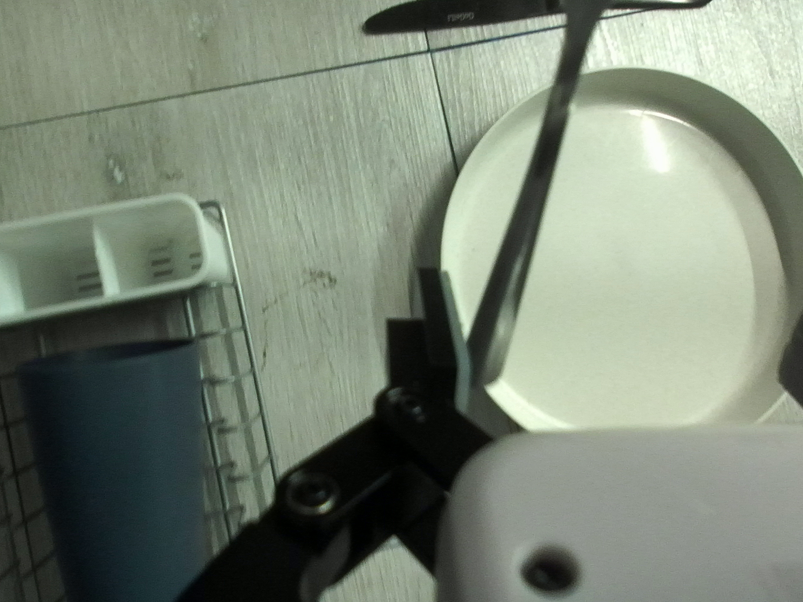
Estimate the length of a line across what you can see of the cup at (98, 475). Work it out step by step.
Actual size ≈ 7.8 cm
Endpoints: (39, 480), (202, 468)
Size in pixels = √((202 - 39)² + (480 - 468)²) = 163 px
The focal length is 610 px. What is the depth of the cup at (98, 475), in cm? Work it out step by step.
Depth = focal length · actual size / size in pixels = 610 · 7.8 / 163 = 29.2 cm
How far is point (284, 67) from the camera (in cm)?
39.5
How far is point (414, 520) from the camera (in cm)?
11.0
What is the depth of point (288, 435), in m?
0.39
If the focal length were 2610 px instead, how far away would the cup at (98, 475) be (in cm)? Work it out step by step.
Depth = focal length · actual size / size in pixels = 2610 · 7.8 / 163 = 124.9 cm
